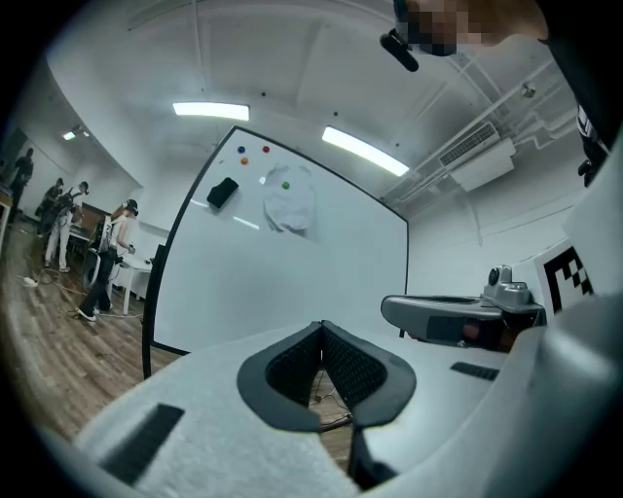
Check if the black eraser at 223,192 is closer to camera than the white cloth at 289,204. yes
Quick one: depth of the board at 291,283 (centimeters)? 53.8 cm
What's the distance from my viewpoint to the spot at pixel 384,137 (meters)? 1.827 m
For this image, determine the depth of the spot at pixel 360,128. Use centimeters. 178.5 cm
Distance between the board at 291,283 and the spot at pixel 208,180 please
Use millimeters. 496 mm
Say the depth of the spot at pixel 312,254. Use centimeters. 59.7 cm
